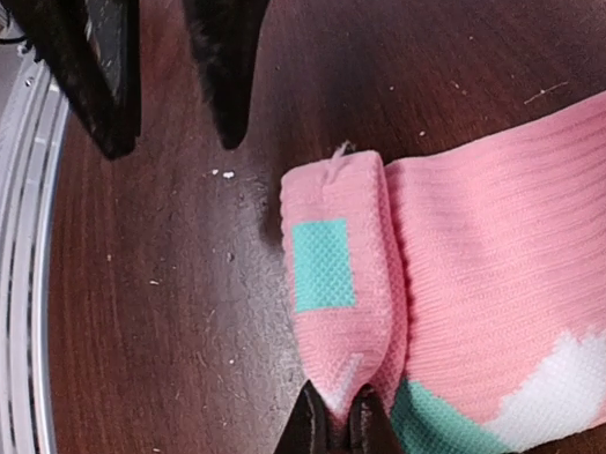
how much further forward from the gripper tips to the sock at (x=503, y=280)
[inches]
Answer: approximately 0.4 inches
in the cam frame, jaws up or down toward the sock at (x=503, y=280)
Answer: up
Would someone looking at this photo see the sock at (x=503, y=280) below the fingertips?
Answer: no
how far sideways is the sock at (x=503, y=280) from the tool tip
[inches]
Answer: right 1.6 inches
